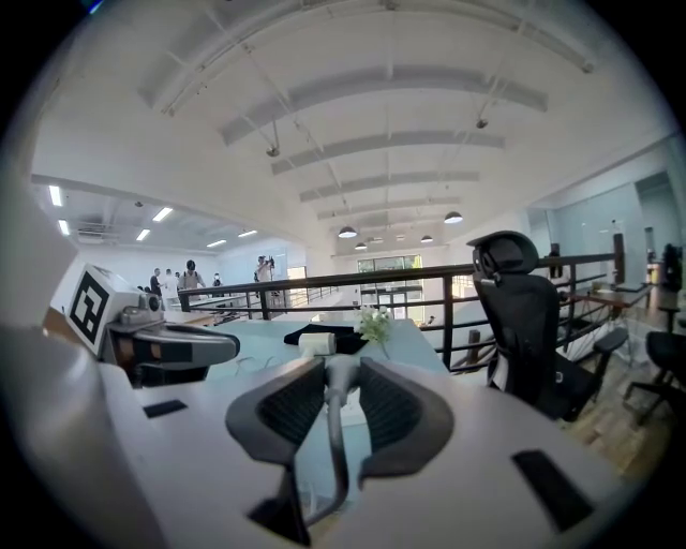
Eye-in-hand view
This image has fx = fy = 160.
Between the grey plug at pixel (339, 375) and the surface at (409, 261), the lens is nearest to the grey plug at pixel (339, 375).
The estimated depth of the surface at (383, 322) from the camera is 2 ft.
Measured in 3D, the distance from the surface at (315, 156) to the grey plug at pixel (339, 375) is 13 ft.
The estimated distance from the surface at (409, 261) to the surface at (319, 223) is 12 ft.
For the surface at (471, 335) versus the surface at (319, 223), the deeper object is the surface at (319, 223).
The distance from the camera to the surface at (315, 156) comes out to 10 ft.
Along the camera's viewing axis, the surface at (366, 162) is 12 ft out.
